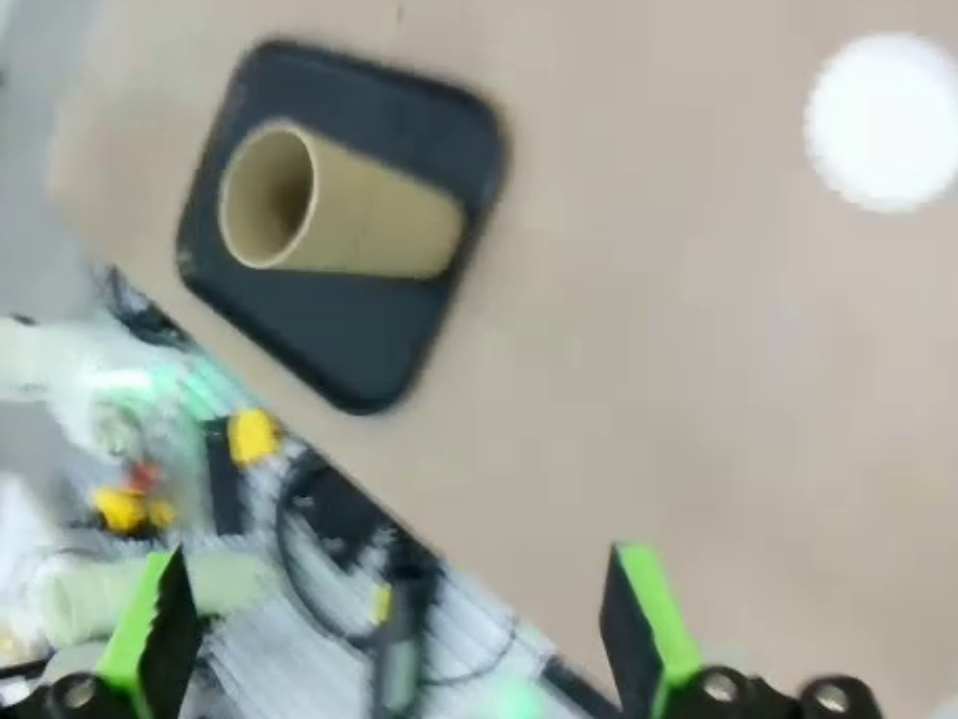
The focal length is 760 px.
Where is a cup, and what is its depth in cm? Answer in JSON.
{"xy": [406, 222], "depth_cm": 48.3}
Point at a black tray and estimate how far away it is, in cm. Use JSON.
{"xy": [354, 337], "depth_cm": 60.2}
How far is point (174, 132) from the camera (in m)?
0.79
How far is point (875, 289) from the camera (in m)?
0.36
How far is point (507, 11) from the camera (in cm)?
51.9
